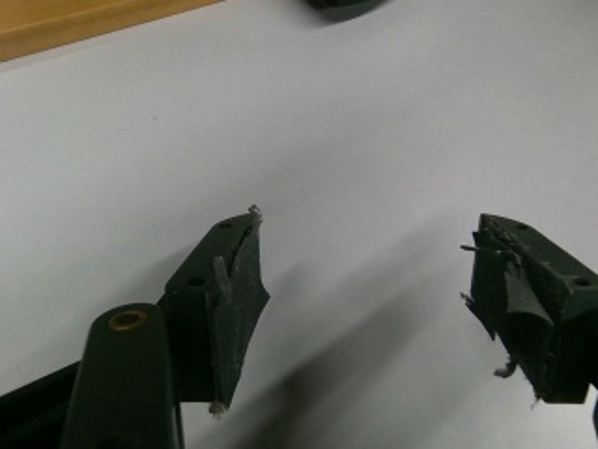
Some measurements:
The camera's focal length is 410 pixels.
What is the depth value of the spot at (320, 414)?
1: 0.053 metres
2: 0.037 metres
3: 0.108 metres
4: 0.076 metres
3
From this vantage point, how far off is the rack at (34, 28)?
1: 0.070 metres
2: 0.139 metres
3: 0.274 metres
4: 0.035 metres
2
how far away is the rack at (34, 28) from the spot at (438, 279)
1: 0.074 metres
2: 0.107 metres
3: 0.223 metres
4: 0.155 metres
4
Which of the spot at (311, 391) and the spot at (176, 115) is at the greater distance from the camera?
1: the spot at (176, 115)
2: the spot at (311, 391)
1
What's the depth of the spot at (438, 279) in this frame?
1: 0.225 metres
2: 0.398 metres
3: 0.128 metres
3
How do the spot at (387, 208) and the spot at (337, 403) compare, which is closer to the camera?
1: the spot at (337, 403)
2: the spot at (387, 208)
1
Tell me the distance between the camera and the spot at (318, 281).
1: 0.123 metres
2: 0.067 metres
1
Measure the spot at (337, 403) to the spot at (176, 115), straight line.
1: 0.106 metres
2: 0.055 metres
1
